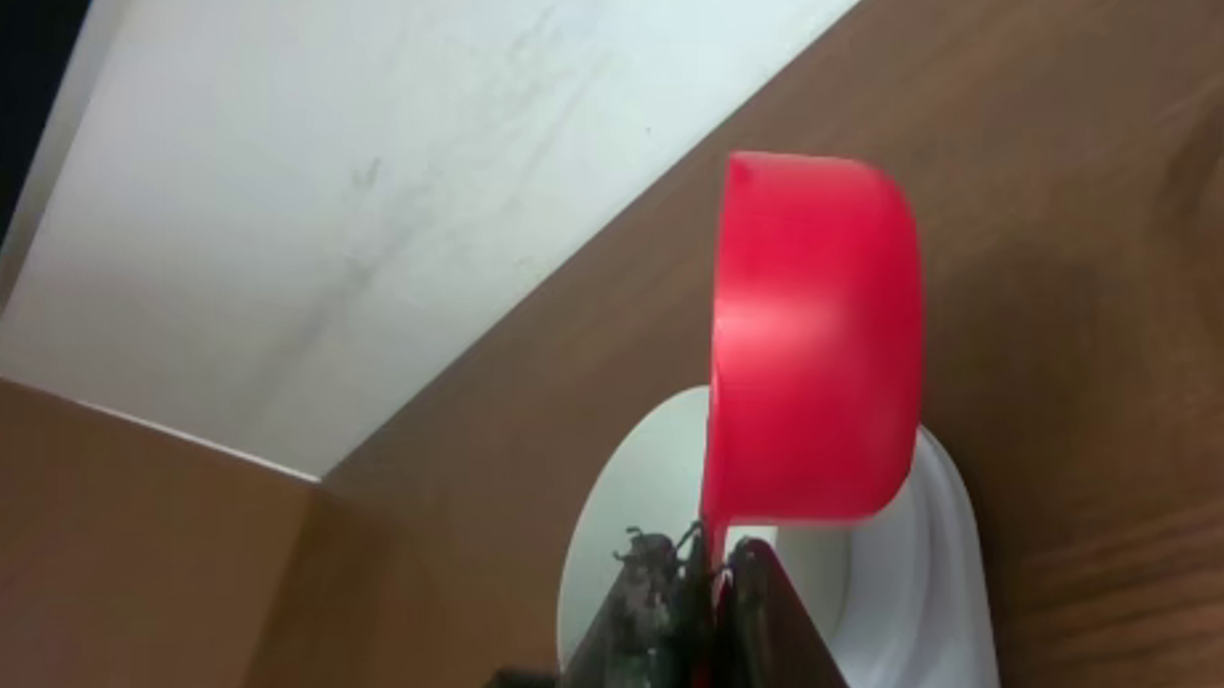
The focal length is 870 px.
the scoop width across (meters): 0.023
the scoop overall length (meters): 0.043
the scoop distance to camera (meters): 0.095
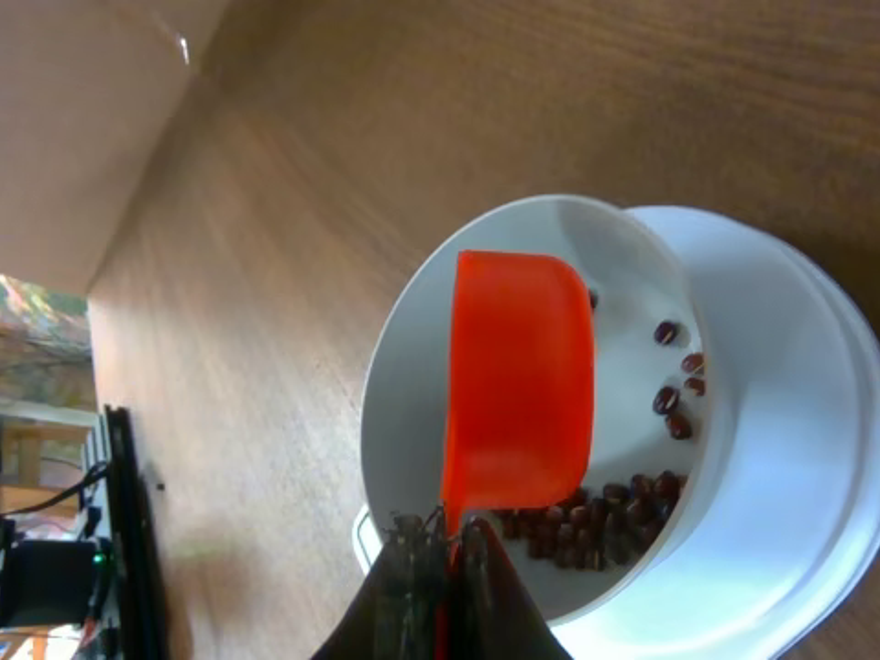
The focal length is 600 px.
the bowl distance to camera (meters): 0.177
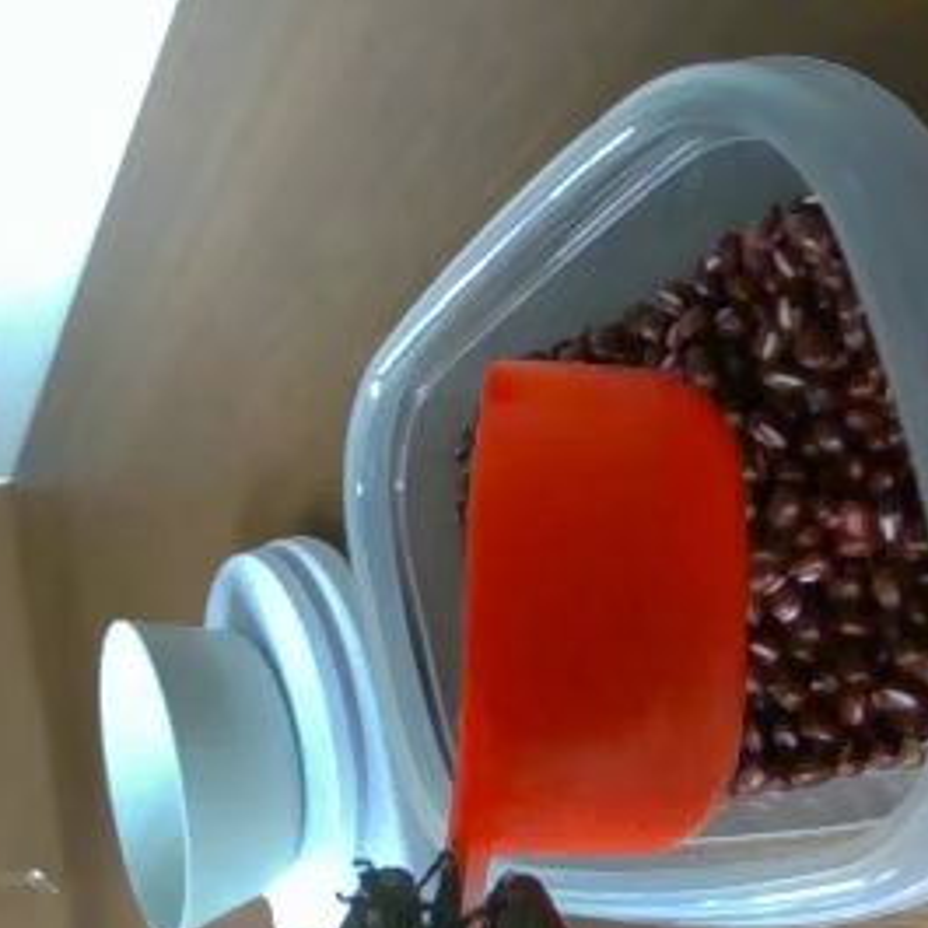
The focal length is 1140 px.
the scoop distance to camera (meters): 0.093
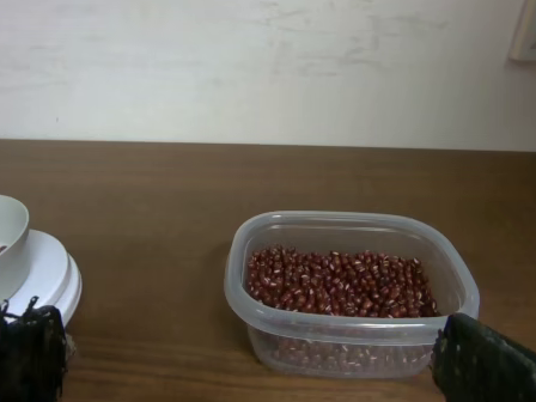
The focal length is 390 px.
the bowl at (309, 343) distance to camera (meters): 0.237
